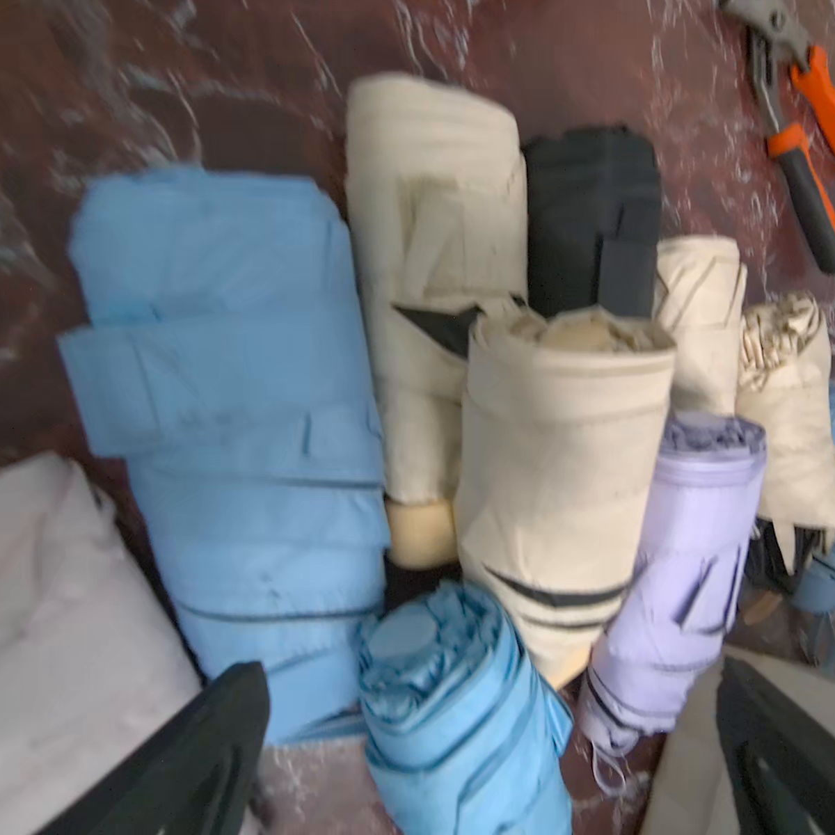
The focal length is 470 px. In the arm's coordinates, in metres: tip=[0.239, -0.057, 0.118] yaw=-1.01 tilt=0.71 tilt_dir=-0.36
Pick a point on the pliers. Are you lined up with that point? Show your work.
Pliers: pixel (777, 33)
Spot straight below the gripper: (362, 565)
Gap right in the image ≈ 0.277 m
Gap up in the image ≈ 0.265 m
Image right, in the arm's axes = (cos(yaw), sin(yaw)) = (cos(-1.01), sin(-1.01)) = (0.532, -0.847)
Image up, in the arm's axes = (-sin(yaw), cos(yaw)) = (0.847, 0.532)
Move = gap right · image right + gap up · image up = 0.277 · (0.532, -0.847) + 0.265 · (0.847, 0.532) = (0.372, -0.094) m
Goal = tip + move = (0.239, -0.057) + (0.372, -0.094) = (0.611, -0.151) m
Length of the move = √(0.372² + (-0.094)²) = 0.384 m
Lined up (within 0.02 m)? 0.384 ≥ 0.02, so no
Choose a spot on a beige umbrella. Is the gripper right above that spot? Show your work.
Beige umbrella: pixel (434, 186)
Spot straight below the gripper: (362, 565)
Gap right in the image ≈ 0.023 m
Gap up in the image ≈ 0.118 m
Image right, in the arm's axes = (cos(yaw), sin(yaw)) = (cos(-1.01), sin(-1.01)) = (0.532, -0.847)
Image up, in the arm's axes = (-sin(yaw), cos(yaw)) = (0.847, 0.532)
Move = gap right · image right + gap up · image up = 0.023 · (0.532, -0.847) + 0.118 · (0.847, 0.532) = (0.112, 0.043) m
Goal = tip + move = (0.239, -0.057) + (0.112, 0.043) = (0.351, -0.014) m
Length of the move = √(0.112² + 0.043²) = 0.120 m
Lined up (within 0.02 m)? 0.120 ≥ 0.02, so no
